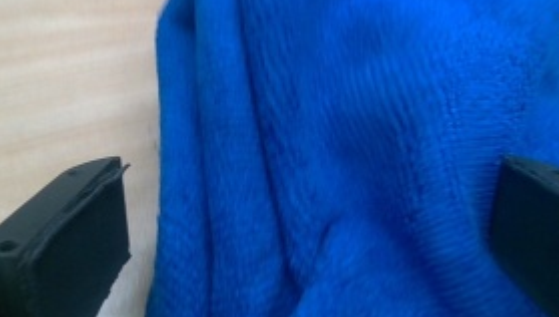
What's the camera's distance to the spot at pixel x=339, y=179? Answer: Around 9.0 cm.
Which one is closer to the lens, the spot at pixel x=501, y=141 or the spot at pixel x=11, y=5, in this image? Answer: The spot at pixel x=501, y=141.
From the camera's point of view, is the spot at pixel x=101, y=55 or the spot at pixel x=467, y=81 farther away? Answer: The spot at pixel x=101, y=55.
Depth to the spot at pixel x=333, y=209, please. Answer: Around 8.9 cm.
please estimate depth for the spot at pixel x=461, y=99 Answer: Around 8.7 cm.
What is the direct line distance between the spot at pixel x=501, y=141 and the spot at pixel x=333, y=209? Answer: Around 3.7 cm.
